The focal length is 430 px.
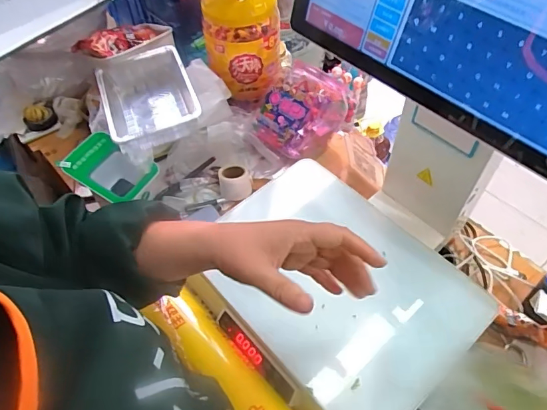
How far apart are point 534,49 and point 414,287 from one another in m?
0.329

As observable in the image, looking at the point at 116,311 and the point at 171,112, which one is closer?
the point at 116,311

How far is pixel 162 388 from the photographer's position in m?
0.316

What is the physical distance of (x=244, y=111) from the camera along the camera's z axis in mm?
859

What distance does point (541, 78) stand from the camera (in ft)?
1.120

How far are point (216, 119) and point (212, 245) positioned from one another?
1.477ft

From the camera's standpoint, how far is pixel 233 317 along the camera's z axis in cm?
57.4

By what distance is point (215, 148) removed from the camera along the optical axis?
80.3 cm

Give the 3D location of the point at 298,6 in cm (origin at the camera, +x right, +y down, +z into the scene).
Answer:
(2.9, -22.8, 49.3)

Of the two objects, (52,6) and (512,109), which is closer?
(512,109)

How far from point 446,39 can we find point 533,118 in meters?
0.102

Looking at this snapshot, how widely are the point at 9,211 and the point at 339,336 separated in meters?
0.392

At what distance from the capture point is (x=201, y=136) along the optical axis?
781 millimetres

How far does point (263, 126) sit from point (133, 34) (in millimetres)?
320

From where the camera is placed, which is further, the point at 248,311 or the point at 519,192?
the point at 519,192

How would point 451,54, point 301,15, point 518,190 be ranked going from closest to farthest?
1. point 451,54
2. point 301,15
3. point 518,190

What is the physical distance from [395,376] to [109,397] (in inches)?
14.51

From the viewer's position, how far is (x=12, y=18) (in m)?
0.888

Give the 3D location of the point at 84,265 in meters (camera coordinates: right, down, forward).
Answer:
(-0.176, 0.057, 0.397)

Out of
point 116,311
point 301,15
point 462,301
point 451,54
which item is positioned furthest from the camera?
point 462,301

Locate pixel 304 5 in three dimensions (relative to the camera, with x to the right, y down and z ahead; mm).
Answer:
(35, -225, 482)

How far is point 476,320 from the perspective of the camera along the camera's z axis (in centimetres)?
53.5

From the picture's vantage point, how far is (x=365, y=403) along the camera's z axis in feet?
1.672
